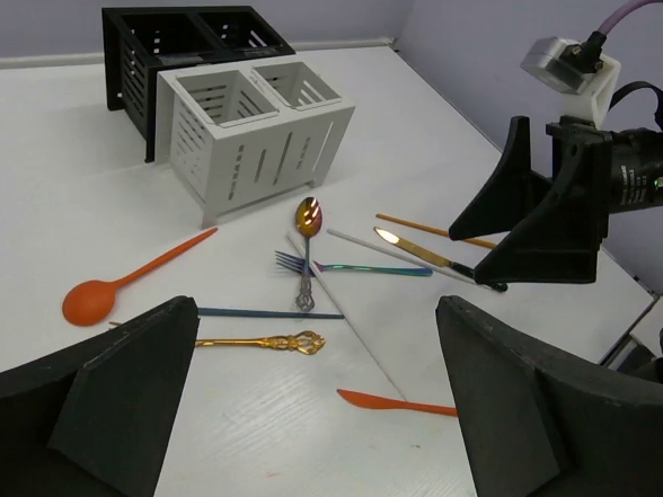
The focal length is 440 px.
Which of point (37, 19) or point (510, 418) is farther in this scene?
point (37, 19)

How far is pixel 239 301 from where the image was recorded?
1.487ft

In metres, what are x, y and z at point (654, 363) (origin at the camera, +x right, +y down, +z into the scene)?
(0.376, 0.134, 0.505)

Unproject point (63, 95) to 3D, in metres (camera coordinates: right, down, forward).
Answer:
(-0.335, -0.192, 0.549)

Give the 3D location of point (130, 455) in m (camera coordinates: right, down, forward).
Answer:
(-0.046, 0.047, 0.099)

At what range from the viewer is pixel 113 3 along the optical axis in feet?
1.964

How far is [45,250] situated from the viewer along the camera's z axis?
1.370 feet

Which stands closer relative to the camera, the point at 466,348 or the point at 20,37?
the point at 466,348

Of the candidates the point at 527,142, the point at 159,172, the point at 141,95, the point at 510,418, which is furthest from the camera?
the point at 159,172

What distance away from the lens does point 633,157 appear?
0.313m

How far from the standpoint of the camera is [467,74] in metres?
0.887

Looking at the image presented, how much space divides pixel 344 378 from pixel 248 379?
0.096 meters

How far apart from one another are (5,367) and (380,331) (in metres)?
0.344

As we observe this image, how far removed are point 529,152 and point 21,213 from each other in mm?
484

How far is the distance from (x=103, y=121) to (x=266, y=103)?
0.229 metres

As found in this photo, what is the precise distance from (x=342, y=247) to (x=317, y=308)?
9.7cm

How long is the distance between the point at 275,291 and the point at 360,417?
15.5 centimetres

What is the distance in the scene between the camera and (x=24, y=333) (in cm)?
36.8

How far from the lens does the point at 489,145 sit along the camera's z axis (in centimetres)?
81.9

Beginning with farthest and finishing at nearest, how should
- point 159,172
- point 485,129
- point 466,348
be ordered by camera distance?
point 485,129 → point 159,172 → point 466,348

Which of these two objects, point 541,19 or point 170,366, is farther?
point 541,19

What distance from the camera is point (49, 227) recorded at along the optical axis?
0.434m

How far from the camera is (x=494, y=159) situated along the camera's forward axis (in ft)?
2.602
